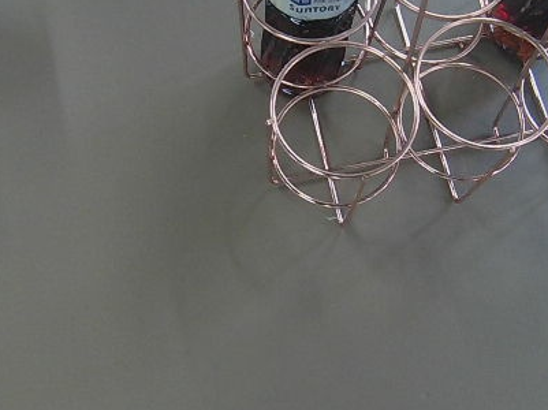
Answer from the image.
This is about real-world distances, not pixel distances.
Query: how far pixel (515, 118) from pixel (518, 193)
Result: I'd say 6.2 centimetres.
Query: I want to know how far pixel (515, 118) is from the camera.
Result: Maybe 49.1 centimetres.
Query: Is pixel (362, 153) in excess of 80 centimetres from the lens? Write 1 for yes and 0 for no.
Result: 0
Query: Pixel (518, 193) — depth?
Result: 47.3 centimetres.
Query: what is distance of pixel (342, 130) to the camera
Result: Its depth is about 48.8 centimetres.
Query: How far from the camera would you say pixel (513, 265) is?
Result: Maybe 45.7 centimetres.
